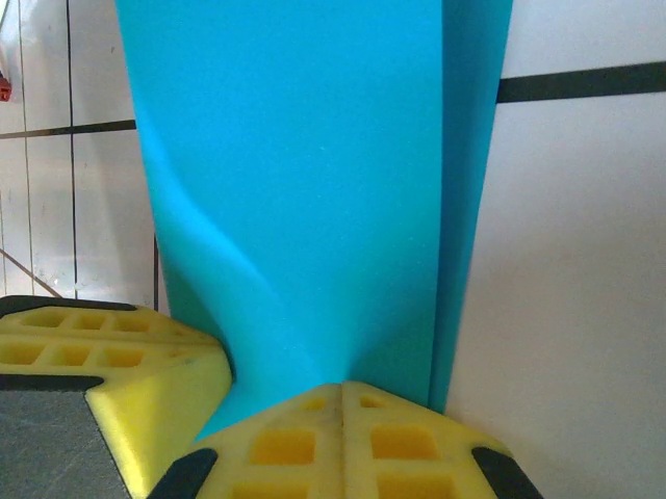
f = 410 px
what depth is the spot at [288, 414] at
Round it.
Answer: Looks like 8 cm.
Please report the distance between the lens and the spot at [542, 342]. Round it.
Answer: I'd estimate 7 cm.
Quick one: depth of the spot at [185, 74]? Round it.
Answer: Roughly 11 cm from the viewpoint.
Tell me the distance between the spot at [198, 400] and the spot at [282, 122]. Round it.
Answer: Straight line: 8 cm.
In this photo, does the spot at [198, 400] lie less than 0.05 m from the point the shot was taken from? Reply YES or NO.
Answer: NO
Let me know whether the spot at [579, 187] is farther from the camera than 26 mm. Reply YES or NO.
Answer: YES
